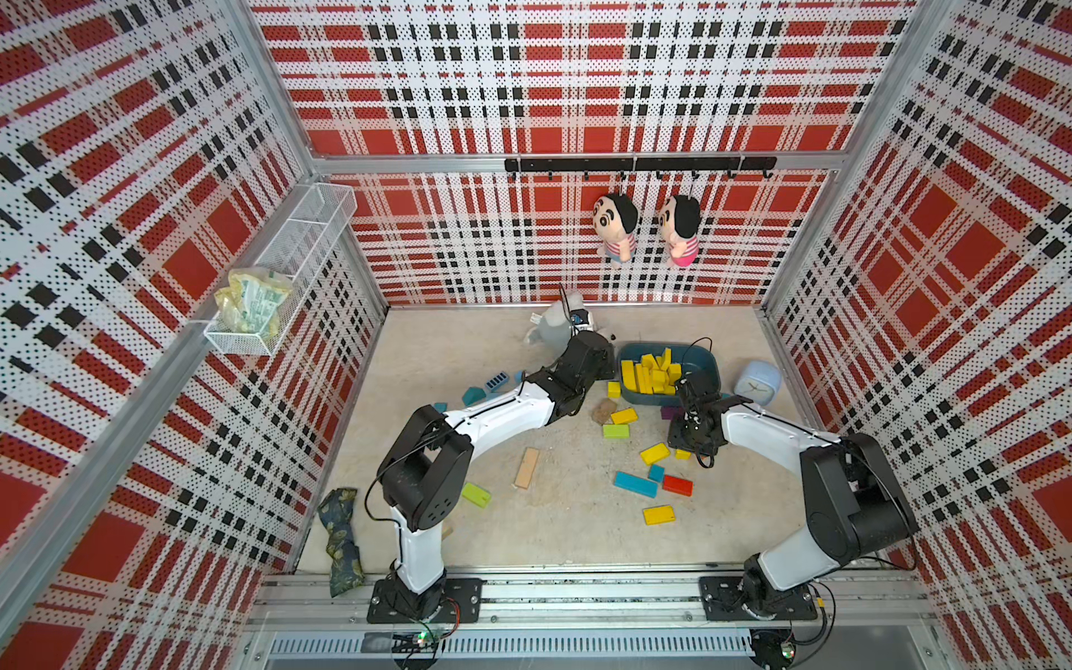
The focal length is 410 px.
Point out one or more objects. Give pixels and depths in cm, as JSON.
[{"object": "long natural wood block", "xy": [523, 479], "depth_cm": 89.2}, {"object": "long teal block", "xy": [629, 482], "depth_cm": 89.2}, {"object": "red rectangular block", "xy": [683, 488], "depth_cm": 88.6}, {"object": "yellow block", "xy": [660, 515], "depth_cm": 84.6}]
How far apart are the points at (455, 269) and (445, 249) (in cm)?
7.5
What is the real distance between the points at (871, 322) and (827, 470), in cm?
58.0
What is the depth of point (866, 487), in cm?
50.2
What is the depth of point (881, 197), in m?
0.848
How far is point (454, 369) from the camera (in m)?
1.086
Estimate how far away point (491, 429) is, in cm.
53.7
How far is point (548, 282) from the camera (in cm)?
124.7
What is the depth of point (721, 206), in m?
1.030
